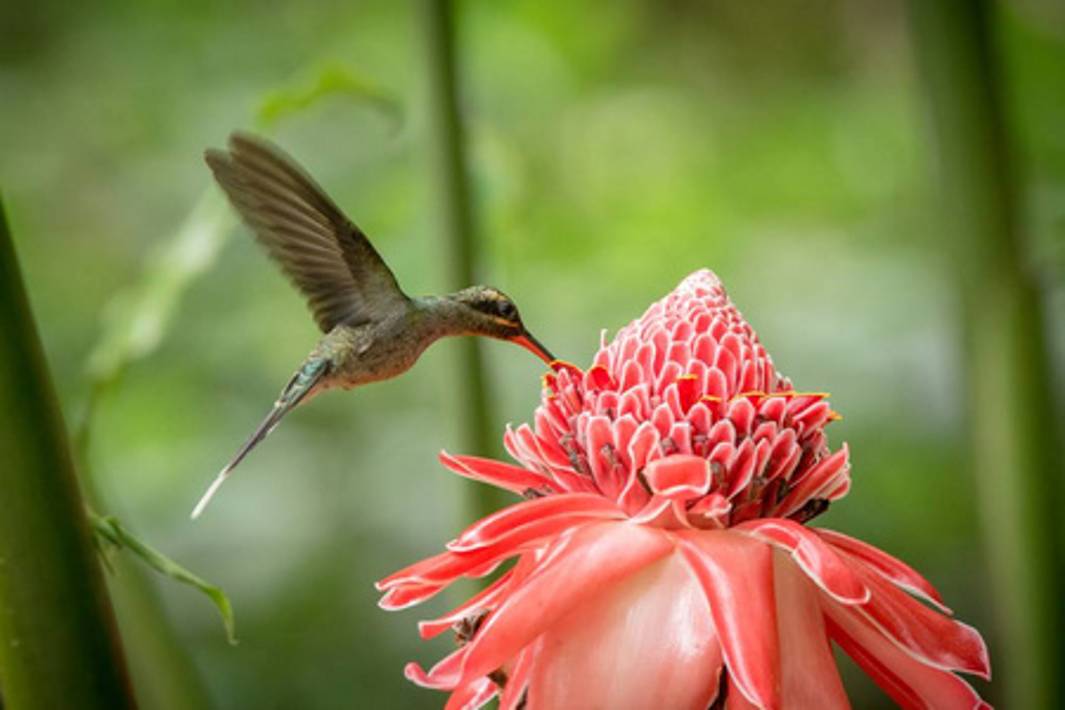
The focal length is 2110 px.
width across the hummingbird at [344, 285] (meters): 0.114
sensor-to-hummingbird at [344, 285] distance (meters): 0.756
